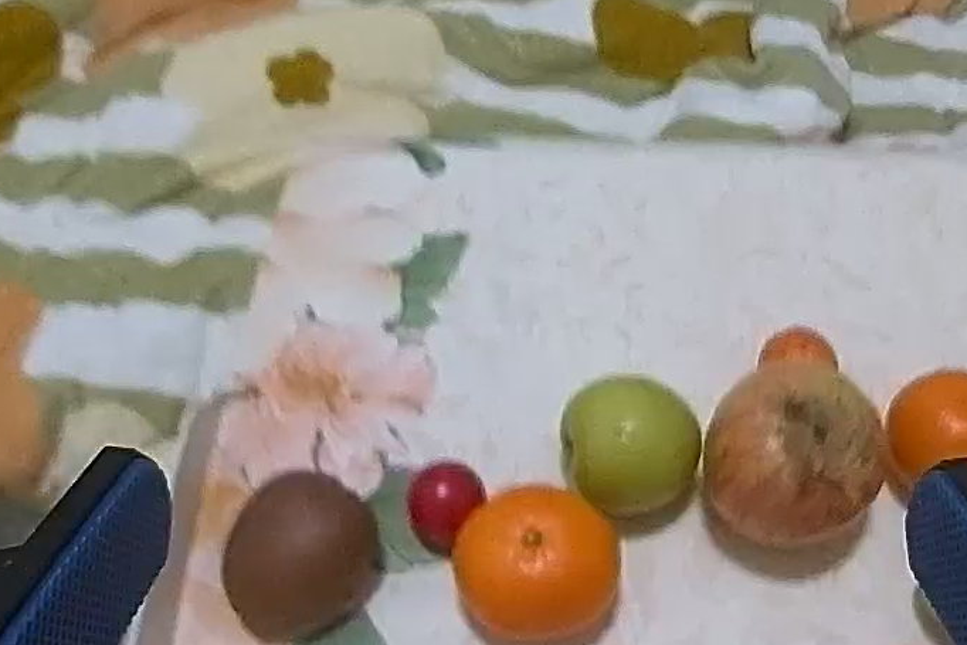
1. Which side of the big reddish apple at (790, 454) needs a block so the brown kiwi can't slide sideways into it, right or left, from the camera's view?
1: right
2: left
2
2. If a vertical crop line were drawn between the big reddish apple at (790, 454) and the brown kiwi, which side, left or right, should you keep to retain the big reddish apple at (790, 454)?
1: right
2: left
1
